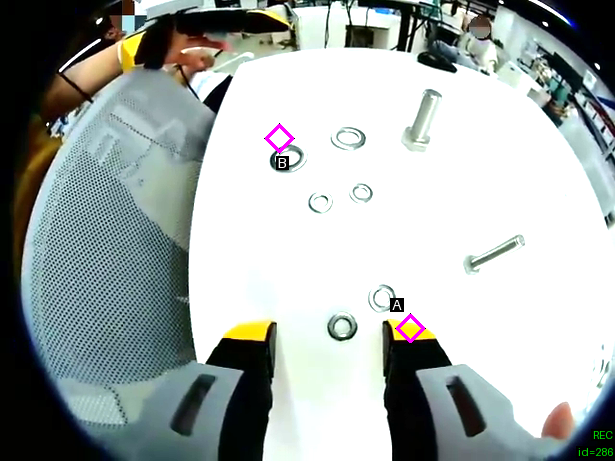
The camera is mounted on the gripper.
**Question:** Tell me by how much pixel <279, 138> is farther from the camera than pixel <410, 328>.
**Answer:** 10.2 centimeters

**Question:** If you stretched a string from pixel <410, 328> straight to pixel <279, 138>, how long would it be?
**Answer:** 20.1 centimeters

